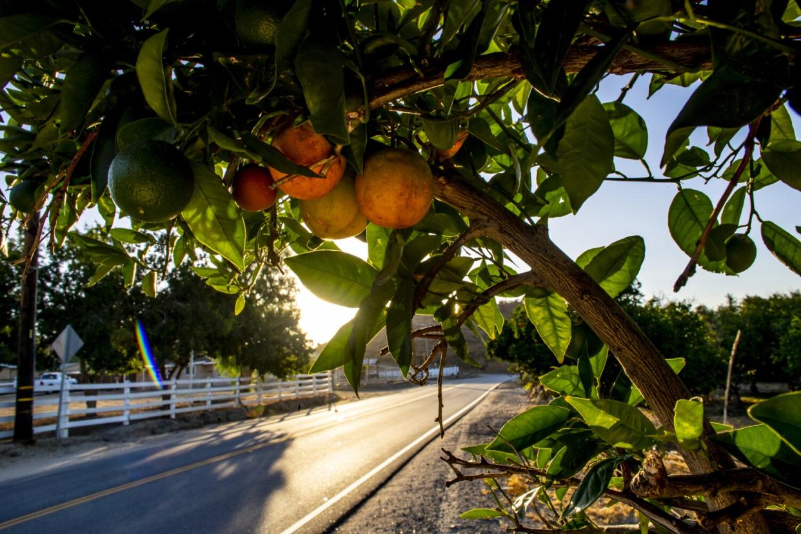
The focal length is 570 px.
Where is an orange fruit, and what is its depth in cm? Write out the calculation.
Position in the image: (395, 188)
Endpoints: (387, 227), (403, 149)
Size in the image = sqrt((403 - 387)**2 + (227 - 149)**2) = 80 px
Actual size ~ 7.5 cm
Distance = focal length * actual size / size in the image = 570 * 7.5 / 80 = 53.4 cm
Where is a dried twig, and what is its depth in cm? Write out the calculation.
Position in the image: (718, 207)
Endpoints: (678, 291), (761, 119)
Size in the image = sqrt((761 - 678)**2 + (291 - 119)**2) = 191 px
Actual size ~ 19.0 cm
Distance = focal length * actual size / size in the image = 570 * 19.0 / 191 = 56.7 cm
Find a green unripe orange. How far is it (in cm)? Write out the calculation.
Position in the image: (151, 181)
Endpoints: (109, 168), (191, 195)
Size in the image = sqrt((191 - 109)**2 + (195 - 168)**2) = 86 px
Actual size ~ 6.7 cm
Distance = focal length * actual size / size in the image = 570 * 6.7 / 86 = 44.4 cm
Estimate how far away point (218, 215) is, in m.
0.505
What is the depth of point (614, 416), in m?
0.477
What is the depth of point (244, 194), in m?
0.557
